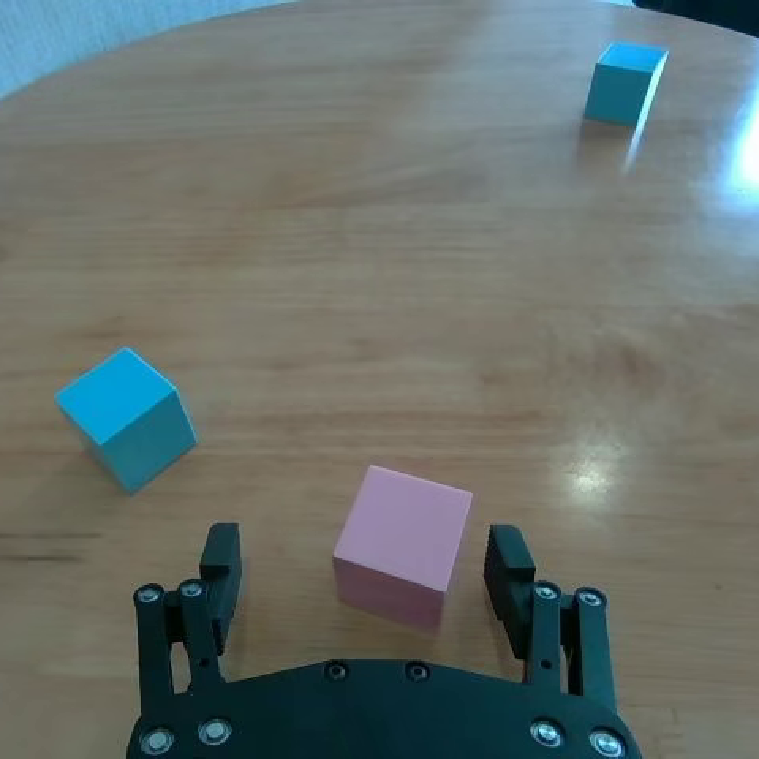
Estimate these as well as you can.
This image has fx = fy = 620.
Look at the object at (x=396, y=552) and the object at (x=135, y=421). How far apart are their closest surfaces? about 6.9 cm
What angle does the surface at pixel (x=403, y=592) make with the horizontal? about 90°
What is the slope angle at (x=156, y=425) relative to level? about 90°
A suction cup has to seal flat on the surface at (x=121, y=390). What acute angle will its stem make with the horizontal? about 89°
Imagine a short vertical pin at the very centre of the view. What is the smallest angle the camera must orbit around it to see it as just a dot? about 41°
